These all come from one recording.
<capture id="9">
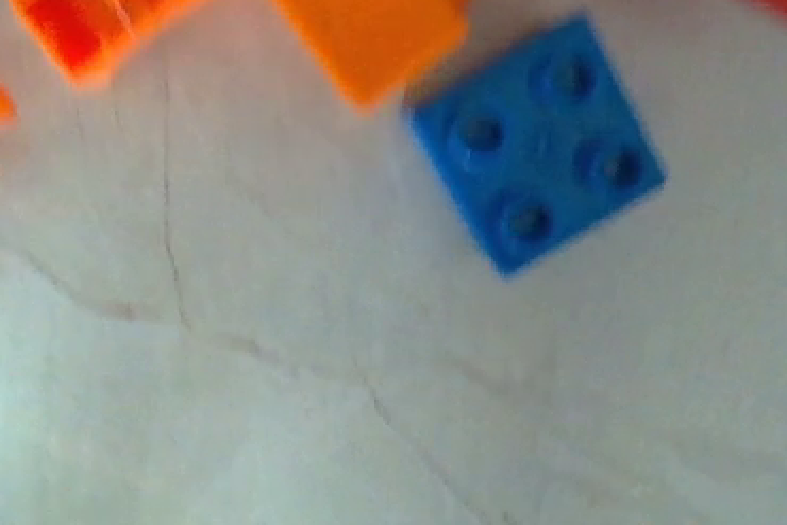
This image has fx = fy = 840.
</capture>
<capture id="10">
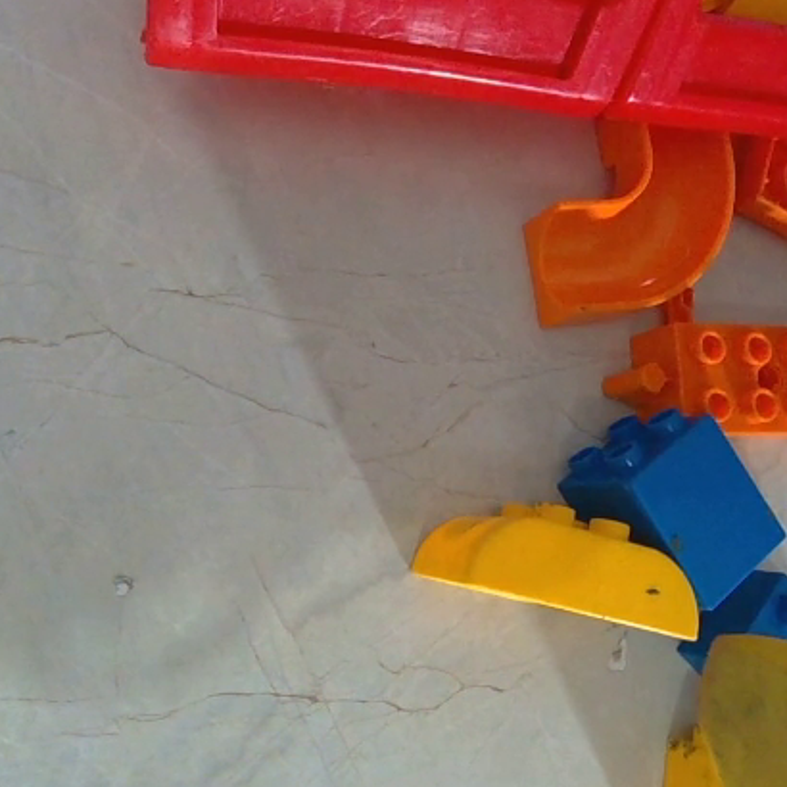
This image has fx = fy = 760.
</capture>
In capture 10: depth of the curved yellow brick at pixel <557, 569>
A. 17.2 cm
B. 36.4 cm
A. 17.2 cm
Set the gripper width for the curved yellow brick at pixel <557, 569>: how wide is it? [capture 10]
2.3 cm
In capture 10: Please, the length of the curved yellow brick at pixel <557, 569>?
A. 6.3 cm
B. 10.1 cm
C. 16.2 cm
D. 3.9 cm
A. 6.3 cm
